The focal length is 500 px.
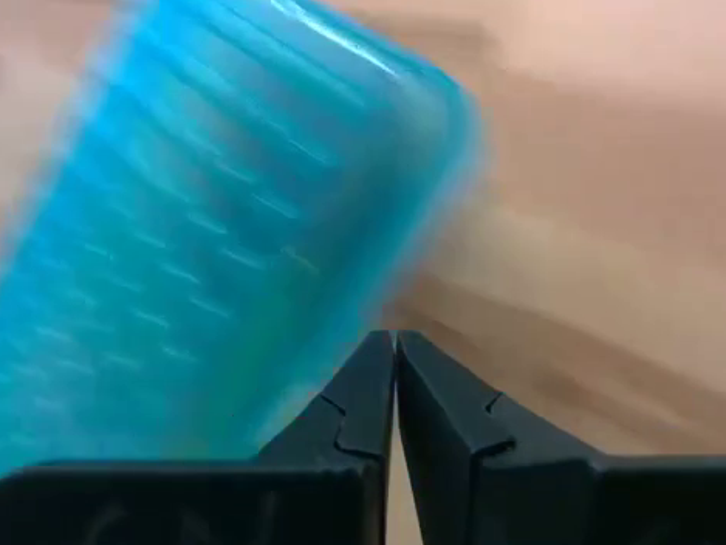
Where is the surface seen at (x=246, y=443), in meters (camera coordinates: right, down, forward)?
(-0.033, 0.049, 0.144)

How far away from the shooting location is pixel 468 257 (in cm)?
17.4

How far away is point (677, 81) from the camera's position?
0.152m

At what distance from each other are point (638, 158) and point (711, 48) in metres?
0.037

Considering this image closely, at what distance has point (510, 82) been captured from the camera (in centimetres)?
17.5

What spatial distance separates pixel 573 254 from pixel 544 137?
0.041 m

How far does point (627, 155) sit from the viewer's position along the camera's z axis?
6.12 inches

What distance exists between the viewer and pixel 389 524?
17.4cm

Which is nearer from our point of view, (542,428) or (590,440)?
(542,428)

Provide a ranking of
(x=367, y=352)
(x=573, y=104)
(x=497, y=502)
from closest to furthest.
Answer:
1. (x=497, y=502)
2. (x=367, y=352)
3. (x=573, y=104)

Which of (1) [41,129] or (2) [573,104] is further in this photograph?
(1) [41,129]

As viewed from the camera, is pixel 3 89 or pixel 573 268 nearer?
pixel 573 268

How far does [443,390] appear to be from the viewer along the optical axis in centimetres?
7.7

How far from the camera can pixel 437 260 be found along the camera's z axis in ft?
0.587

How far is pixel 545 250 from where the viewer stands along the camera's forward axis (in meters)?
0.163

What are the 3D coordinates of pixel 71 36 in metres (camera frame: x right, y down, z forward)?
(-0.179, -0.145, 0.303)

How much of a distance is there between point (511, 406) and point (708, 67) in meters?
0.137

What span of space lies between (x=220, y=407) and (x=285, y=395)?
20 millimetres

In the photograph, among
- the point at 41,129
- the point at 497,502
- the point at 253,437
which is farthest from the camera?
the point at 41,129

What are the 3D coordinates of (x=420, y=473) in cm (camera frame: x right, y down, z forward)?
(1.0, 3.4, 8.6)

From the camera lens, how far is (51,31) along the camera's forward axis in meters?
0.314

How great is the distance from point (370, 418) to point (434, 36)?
0.166 m

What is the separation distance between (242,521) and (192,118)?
13.5cm
